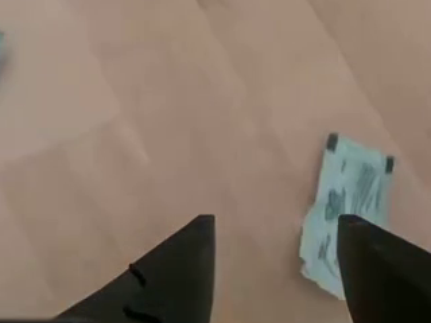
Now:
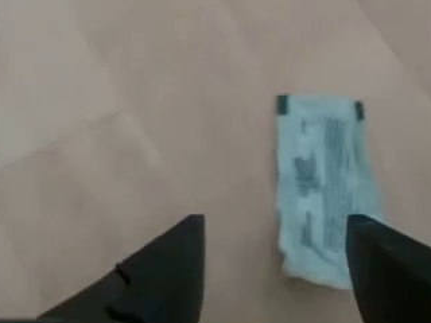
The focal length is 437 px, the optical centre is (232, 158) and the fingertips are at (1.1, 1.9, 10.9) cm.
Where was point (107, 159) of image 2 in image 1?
[107, 161]
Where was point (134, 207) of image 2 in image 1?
[130, 205]
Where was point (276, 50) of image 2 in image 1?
[258, 75]
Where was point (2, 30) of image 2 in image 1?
[19, 43]
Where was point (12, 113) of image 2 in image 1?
[27, 116]
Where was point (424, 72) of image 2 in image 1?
[383, 101]
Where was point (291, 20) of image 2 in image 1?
[273, 49]
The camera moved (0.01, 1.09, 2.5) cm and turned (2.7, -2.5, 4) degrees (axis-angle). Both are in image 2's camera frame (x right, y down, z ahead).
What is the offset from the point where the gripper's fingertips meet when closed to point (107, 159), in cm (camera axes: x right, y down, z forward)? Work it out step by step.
In image 1: (107, 161)
Lens distortion: small
Without the rotation = (107, 161) rotated by (-2.7, 2.5, -4) degrees = (128, 189)
Disparity in y = 189 - 159 = 30 px
Pixels from centre = 189 - 158 = 31 px
Depth = (focal length * move down - pixels from centre * move ahead) / disparity = (437 * 1.09 - 31 * 2.5) / 30 = (476.33 - 77.5) / 30 = 398.83 / 30 = 13.3 cm
Right of the camera = (x - centre x) * depth / focal length = (107 - 232) * 13.3 / 437 = -3.8 cm
Down from the camera = (y - centre y) * depth / focal length = (159 - 158) * 13.3 / 437 = 0.0 cm
From the fingertips = (right, down, depth) - fingertips = (-3.8, 0.0, 13.3) - (1.1, 1.9, 10.9) = (-4.9, -1.9, 2.4) cm
Between the fingers? no
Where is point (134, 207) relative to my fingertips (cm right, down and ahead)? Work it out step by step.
In image 1: (130, 205)
Lens distortion: small
Without the rotation = (130, 205) rotated by (-2.7, 2.5, -4) degrees = (154, 232)
Disparity in y = 232 - 207 = 25 px
Pixels from centre = 232 - 158 = 74 px
Depth = (focal length * move down - pixels from centre * move ahead) / disparity = (437 * 1.09 - 74 * 2.5) / 25 = (476.33 - 185) / 25 = 291.33 / 25 = 11.7 cm
Right of the camera = (x - centre x) * depth / focal length = (134 - 232) * 11.7 / 437 = -2.6 cm
Down from the camera = (y - centre y) * depth / focal length = (207 - 158) * 11.7 / 437 = 1.3 cm
From the fingertips = (right, down, depth) - fingertips = (-2.6, 1.3, 11.7) - (1.1, 1.9, 10.9) = (-3.7, -0.6, 0.8) cm
Between the fingers? maybe
